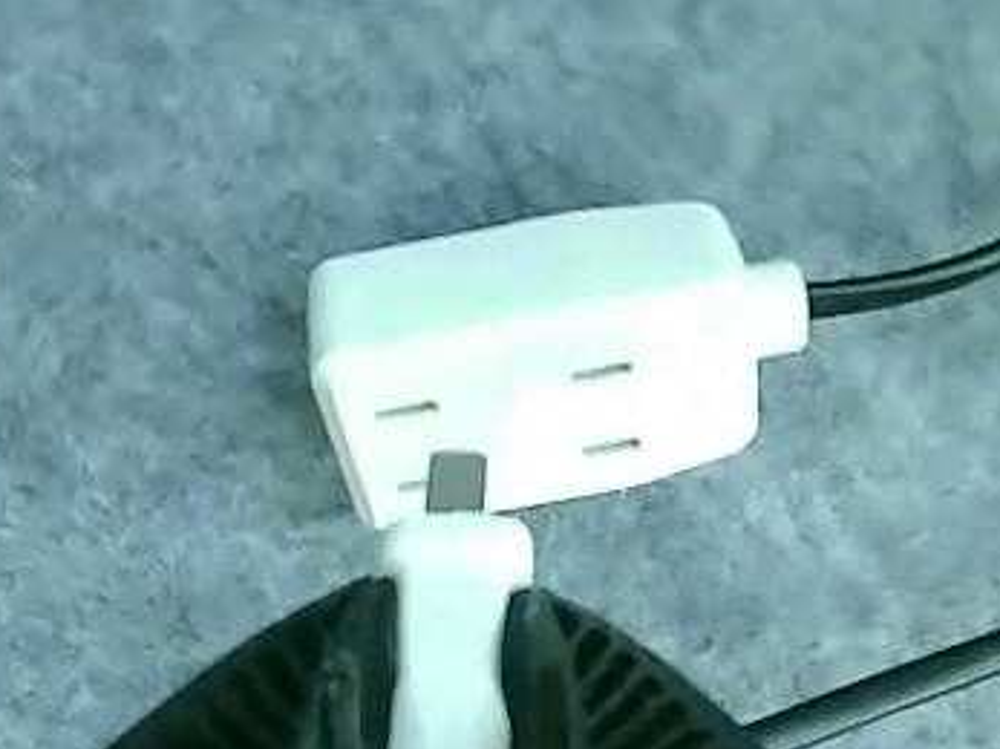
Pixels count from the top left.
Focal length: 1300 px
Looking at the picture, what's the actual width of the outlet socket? 0.033 m
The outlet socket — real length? 0.056 m
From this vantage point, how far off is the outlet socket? 0.142 m
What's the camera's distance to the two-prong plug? 0.119 m
